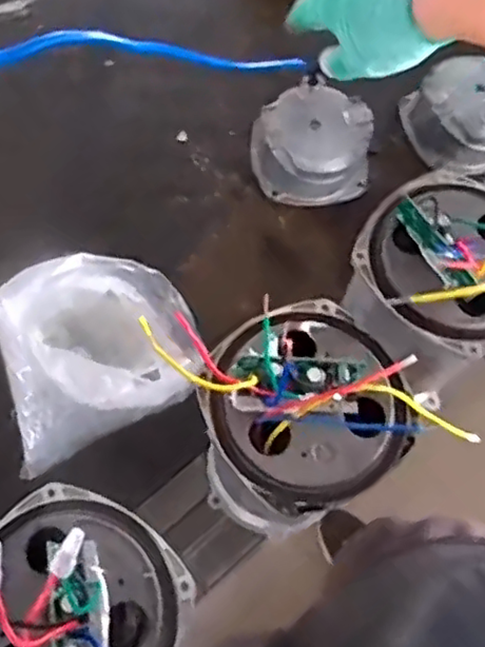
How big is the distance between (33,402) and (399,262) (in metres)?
0.353

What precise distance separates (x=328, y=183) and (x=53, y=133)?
14.33 inches

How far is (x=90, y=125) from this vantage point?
2.781ft

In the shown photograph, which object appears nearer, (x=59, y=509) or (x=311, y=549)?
(x=59, y=509)

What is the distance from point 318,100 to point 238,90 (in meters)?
0.121

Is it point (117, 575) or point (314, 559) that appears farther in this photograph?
point (314, 559)

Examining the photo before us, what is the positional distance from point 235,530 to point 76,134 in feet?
1.769

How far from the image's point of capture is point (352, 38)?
477mm

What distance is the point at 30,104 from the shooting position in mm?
815

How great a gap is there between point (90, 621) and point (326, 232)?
1.698ft

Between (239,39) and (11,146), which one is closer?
(11,146)

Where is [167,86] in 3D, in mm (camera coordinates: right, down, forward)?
(-91, -284, 777)

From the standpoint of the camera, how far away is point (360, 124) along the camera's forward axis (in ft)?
2.415

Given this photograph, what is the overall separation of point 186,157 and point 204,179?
5.0cm

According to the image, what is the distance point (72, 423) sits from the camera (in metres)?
0.608

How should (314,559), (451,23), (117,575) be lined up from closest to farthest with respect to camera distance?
(117,575) < (451,23) < (314,559)

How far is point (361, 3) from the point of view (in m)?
0.462

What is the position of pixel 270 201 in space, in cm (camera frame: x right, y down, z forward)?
(3.2, -14.3, 77.2)

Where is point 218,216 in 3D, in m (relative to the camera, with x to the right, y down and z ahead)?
(-0.028, -0.124, 0.759)

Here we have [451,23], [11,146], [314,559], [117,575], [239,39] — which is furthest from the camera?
[314,559]

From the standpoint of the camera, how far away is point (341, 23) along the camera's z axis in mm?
480

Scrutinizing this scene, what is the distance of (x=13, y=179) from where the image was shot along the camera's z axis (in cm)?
82.4

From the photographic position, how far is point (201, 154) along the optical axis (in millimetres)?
794
